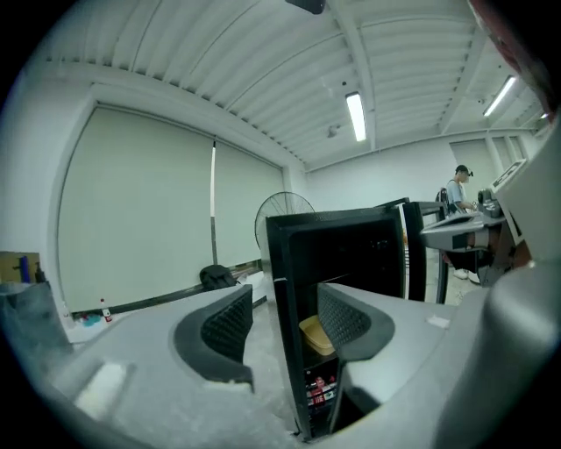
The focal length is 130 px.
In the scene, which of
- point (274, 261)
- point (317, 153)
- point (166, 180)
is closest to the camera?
point (274, 261)

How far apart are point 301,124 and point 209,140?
1.668 metres

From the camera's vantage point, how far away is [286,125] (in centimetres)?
217.6

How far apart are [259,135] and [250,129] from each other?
253 millimetres

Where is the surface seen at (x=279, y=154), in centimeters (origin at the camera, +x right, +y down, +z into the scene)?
(-6.3, -147.7, 276.7)

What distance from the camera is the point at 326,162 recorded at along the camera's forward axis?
3510 mm

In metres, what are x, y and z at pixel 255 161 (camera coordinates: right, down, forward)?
(-0.529, -1.185, 2.489)

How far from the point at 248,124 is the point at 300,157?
1789 mm

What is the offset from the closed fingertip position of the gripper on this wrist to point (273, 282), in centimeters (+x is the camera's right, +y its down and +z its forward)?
(-2.3, 5.1, 10.0)

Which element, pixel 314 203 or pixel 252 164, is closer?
pixel 252 164

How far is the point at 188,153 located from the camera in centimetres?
141.6

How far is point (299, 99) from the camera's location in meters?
1.589

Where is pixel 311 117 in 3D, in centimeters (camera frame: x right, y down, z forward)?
(53.4, -186.2, 200.5)

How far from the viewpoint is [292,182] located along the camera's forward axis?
10.305 feet

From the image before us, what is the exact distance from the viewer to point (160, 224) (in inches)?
44.70

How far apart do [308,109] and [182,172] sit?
7.031ft

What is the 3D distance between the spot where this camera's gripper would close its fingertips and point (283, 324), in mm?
160

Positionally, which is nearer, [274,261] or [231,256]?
[274,261]

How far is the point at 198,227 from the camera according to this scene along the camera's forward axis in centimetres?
150.5

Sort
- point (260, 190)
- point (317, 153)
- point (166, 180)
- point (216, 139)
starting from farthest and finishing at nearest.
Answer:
1. point (317, 153)
2. point (260, 190)
3. point (216, 139)
4. point (166, 180)

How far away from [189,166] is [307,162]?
3212 mm

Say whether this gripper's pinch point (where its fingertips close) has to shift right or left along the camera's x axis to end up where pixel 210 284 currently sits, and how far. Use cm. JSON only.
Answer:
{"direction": "left", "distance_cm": 85.3}

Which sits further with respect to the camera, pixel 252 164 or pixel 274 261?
pixel 252 164

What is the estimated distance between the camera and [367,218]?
27.7cm

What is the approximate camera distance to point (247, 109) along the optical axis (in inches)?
65.36

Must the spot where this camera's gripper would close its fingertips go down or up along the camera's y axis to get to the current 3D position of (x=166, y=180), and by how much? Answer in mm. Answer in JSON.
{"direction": "up", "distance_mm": 522}

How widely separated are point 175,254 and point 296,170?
3251mm
